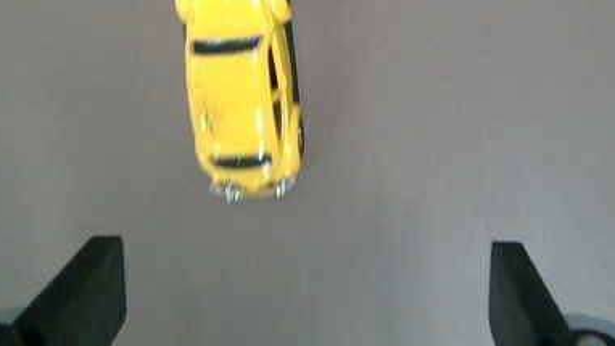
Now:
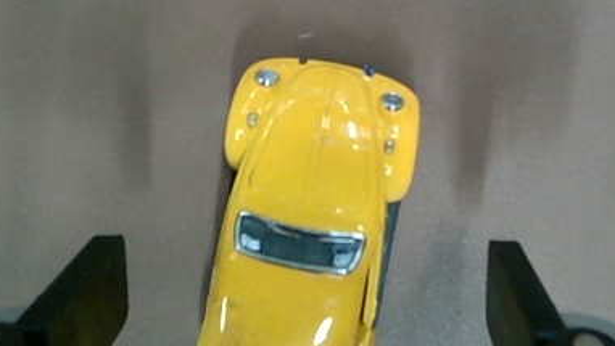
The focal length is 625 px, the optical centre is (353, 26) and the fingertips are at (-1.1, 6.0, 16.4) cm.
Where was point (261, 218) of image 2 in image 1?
[203, 39]
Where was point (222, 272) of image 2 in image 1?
[190, 74]
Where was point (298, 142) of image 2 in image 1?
out of view
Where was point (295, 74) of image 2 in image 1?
out of view
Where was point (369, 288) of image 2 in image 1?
[276, 64]
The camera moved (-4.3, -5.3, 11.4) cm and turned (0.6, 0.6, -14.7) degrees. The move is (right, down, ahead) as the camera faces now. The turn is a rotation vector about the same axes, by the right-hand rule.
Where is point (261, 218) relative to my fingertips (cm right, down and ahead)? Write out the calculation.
In image 1: (203, 39)
Lens distortion: small
With the camera's turn undone = (203, 39) rotated by (-0.6, -0.6, 14.7) degrees = (197, 6)
Shift in y = 6 - 218 = -212 px
Pixels from centre = 6 - 26 = -20 px
Depth = (focal length * move down - pixels from centre * move ahead) / shift = (625 * (-5.3) - (-20) * 11.4) / (-212) = (-3312.5 - (-228)) / (-212) = -3084.5 / (-212) = 14.5 cm
Right of the camera = (x - centre x) * depth / focal length = (261 - 353) * 14.5 / 625 = -2.1 cm
Down from the camera = (y - centre y) * depth / focal length = (218 - 26) * 14.5 / 625 = 4.5 cm
From the fingertips = (right, down, depth) - fingertips = (-2.1, 4.5, 14.5) - (-1.1, 6.0, 16.4) = (-1.0, -1.5, -1.9) cm
Between the fingers? maybe
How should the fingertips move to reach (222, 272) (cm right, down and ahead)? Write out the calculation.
In image 1: (190, 74)
Lens distortion: small
With the camera's turn undone = (190, 74) rotated by (-0.6, -0.6, 14.7) degrees = (175, 37)
Shift in y = 37 - 272 = -235 px
Pixels from centre = 37 - 26 = 11 px
Depth = (focal length * move down - pixels from centre * move ahead) / shift = (625 * (-5.3) - 11 * 11.4) / (-235) = (-3312.5 - 125.4) / (-235) = -3437.9 / (-235) = 14.6 cm
Right of the camera = (x - centre x) * depth / focal length = (222 - 353) * 14.6 / 625 = -3.1 cm
Down from the camera = (y - centre y) * depth / focal length = (272 - 26) * 14.6 / 625 = 5.7 cm
From the fingertips = (right, down, depth) - fingertips = (-3.1, 5.7, 14.6) - (-1.1, 6.0, 16.4) = (-2.0, -0.3, -1.8) cm
Between the fingers? yes
